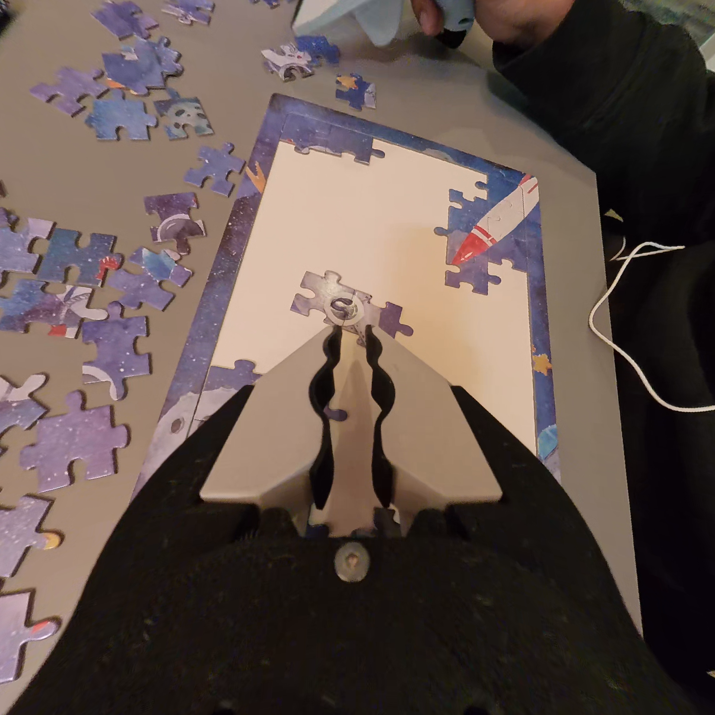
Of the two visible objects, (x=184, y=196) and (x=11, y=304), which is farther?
(x=184, y=196)

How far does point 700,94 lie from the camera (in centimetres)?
23.4

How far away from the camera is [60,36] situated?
19.2 cm

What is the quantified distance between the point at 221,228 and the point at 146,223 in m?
0.039

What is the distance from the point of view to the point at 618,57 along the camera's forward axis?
0.230m

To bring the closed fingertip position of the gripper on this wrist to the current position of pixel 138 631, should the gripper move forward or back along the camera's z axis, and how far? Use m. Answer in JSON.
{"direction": "back", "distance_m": 0.110}

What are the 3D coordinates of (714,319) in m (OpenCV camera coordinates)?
(0.222, -0.024, 0.187)

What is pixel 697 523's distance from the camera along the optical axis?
163 millimetres

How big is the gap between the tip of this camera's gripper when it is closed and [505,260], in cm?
13.5

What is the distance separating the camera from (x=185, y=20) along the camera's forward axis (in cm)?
21.9

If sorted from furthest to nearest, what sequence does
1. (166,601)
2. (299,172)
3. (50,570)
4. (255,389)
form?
(299,172) > (50,570) > (255,389) > (166,601)

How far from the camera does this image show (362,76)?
24.1cm

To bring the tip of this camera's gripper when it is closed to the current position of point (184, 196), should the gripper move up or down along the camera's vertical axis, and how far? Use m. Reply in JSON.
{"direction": "up", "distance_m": 0.080}

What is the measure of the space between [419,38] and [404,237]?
22.3 centimetres

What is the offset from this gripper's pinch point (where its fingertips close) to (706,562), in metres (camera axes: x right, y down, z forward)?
(0.185, 0.123, 0.006)

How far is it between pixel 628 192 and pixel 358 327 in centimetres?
29.8

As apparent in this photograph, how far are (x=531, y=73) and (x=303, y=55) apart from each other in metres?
0.186

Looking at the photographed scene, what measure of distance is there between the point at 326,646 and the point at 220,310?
0.154m

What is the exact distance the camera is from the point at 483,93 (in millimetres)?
268

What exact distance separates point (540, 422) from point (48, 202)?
0.303 metres

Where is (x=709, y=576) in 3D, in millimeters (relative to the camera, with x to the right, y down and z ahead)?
(185, 115, 158)

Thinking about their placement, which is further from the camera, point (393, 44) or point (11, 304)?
point (393, 44)

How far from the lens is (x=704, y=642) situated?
16.2cm

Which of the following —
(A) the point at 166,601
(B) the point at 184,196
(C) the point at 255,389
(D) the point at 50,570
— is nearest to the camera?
(A) the point at 166,601

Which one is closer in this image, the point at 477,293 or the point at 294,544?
the point at 294,544

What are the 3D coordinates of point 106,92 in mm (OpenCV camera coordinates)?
(-157, -166, 188)

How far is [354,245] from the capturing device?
0.192 metres
